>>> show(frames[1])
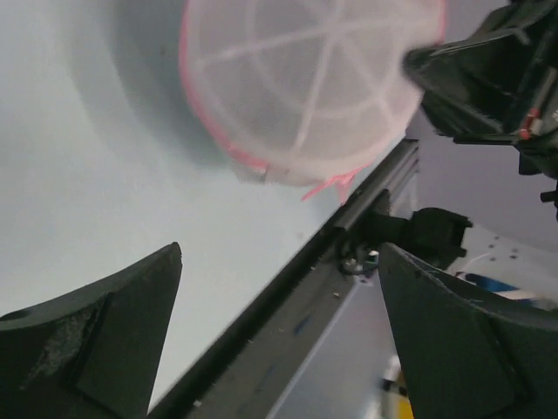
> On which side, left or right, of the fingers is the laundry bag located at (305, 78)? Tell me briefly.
Right, that's it.
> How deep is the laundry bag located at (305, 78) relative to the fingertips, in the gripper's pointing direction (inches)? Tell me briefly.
About 3.3 in along the axis.
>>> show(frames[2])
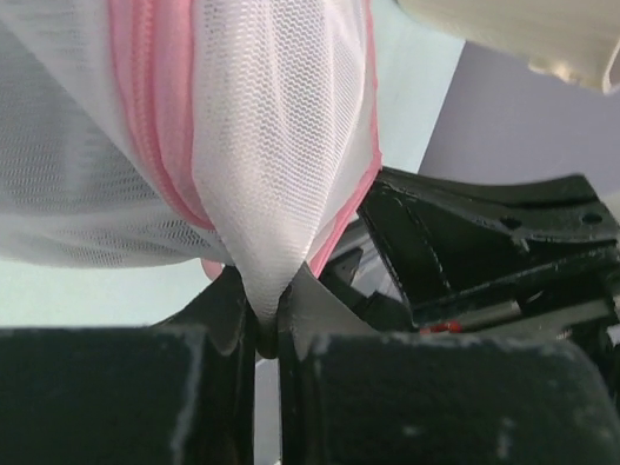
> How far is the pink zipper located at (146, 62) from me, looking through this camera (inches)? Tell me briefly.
About 4.3 in from the camera.
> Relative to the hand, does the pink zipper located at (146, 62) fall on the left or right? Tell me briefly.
I'd say left.
